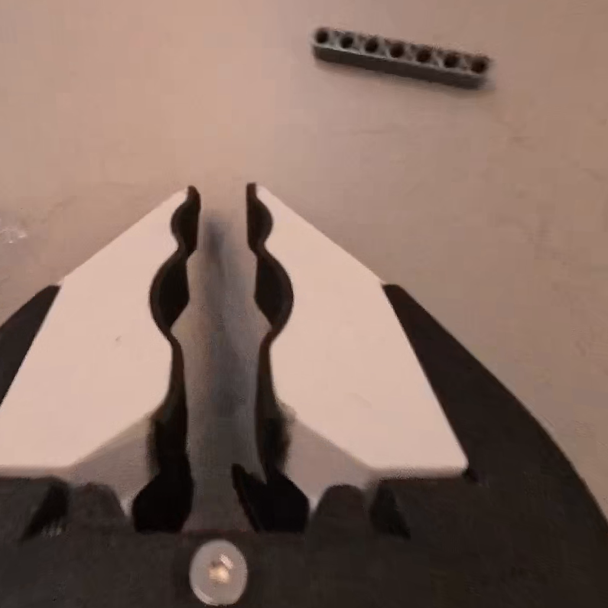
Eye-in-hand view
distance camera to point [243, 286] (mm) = 154
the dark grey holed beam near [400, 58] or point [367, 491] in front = point [367, 491]
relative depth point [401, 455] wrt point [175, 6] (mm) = -88
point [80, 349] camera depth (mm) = 76
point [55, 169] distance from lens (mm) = 158
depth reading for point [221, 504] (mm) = 152
